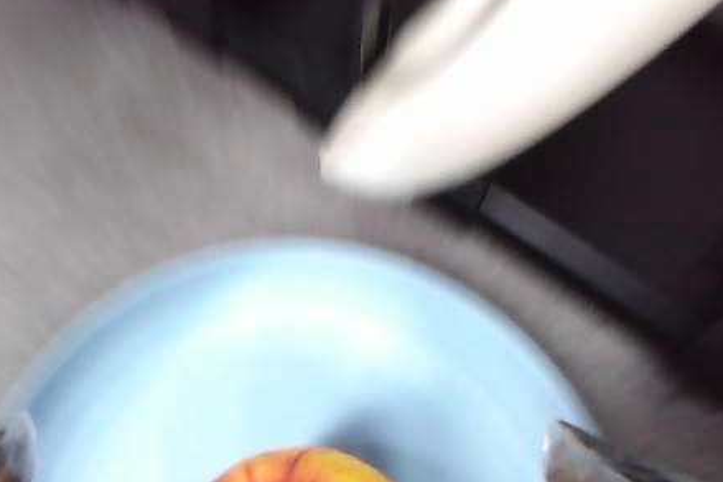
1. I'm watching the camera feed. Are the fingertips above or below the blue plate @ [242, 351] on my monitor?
below
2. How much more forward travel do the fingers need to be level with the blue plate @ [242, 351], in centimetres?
11 centimetres
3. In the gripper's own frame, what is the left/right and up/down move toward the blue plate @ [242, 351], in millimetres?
left 17 millimetres, down 36 millimetres
